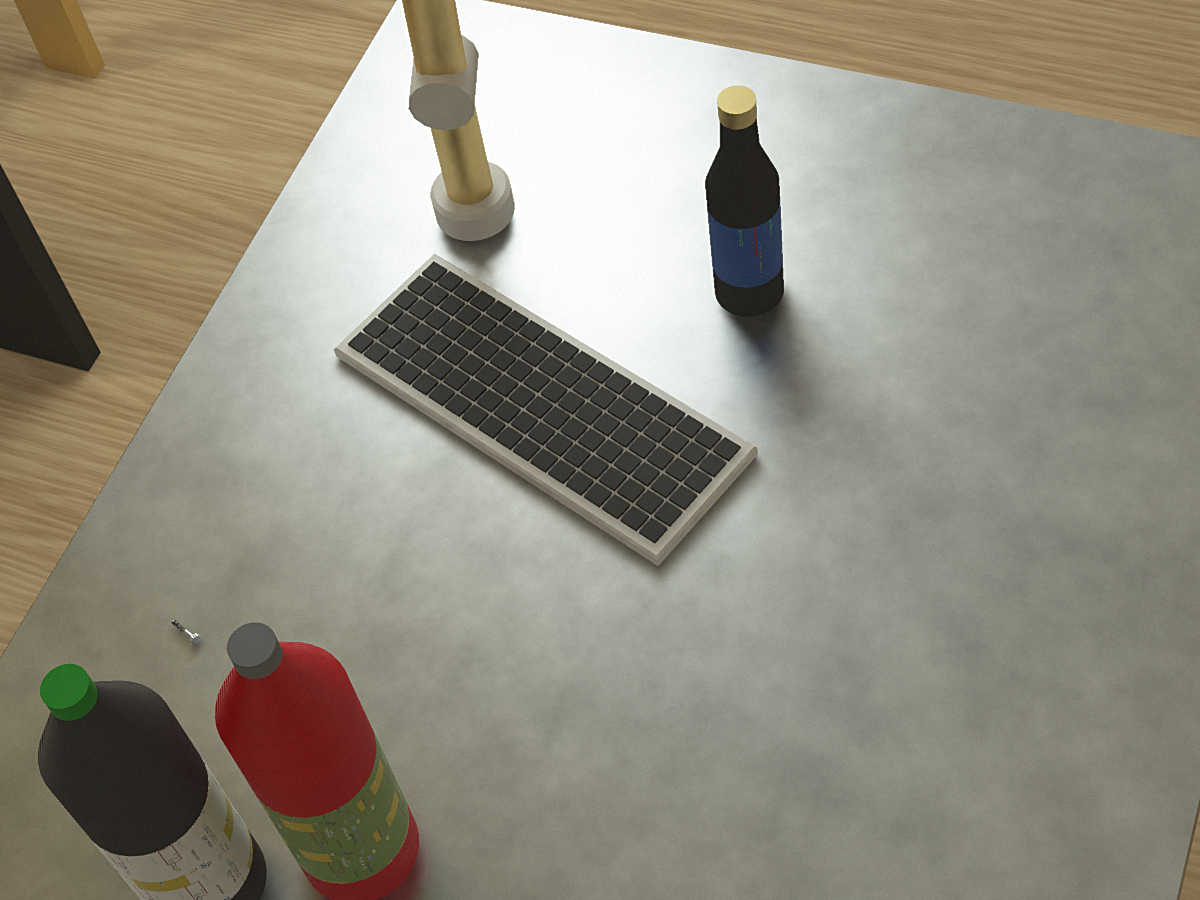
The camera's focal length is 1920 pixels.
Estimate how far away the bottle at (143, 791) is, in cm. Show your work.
True span ≈ 8.5 cm
Opposite edges: (84, 831), (200, 755)
Apparent span = sqrt((200 - 84)^2 + (831 - 755)^2) = 139 px
Depth = focal length * true span / apparent span = 1920 * 8.5 / 139 = 117.4 cm
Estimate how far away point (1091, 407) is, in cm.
154.8
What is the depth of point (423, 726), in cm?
145.1
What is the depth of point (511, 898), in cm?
136.6
